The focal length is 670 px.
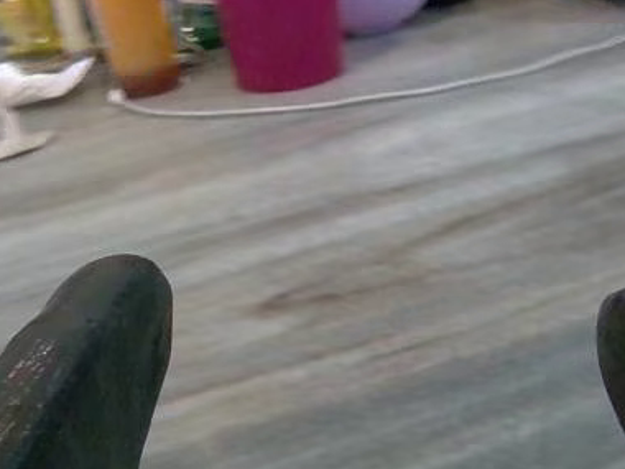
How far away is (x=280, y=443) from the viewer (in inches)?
7.18

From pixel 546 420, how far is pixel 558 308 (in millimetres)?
51

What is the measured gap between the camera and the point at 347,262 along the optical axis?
260mm

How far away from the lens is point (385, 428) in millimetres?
181

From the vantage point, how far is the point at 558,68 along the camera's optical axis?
43.1 centimetres

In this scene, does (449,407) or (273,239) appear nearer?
(449,407)

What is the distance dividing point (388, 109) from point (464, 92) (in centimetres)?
5.0

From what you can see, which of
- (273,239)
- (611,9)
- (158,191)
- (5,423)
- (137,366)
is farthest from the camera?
(611,9)

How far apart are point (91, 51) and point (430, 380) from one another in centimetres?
52.6

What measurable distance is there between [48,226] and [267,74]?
0.204 m

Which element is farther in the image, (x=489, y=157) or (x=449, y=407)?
(x=489, y=157)

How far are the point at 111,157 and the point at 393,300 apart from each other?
0.241 metres

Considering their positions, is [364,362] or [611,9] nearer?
[364,362]

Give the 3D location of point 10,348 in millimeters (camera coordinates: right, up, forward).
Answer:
(-32, -12, 72)

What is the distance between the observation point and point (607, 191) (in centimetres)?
27.9

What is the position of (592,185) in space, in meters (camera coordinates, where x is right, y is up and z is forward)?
(0.122, 0.022, 0.285)

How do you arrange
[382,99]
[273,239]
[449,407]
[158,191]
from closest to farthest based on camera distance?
[449,407]
[273,239]
[158,191]
[382,99]

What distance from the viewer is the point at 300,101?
0.450m

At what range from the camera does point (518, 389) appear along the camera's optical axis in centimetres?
18.6

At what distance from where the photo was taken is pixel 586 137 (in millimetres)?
330

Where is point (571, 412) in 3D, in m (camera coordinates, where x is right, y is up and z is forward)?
(0.071, -0.048, 0.176)

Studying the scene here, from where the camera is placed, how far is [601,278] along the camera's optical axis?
0.739 feet
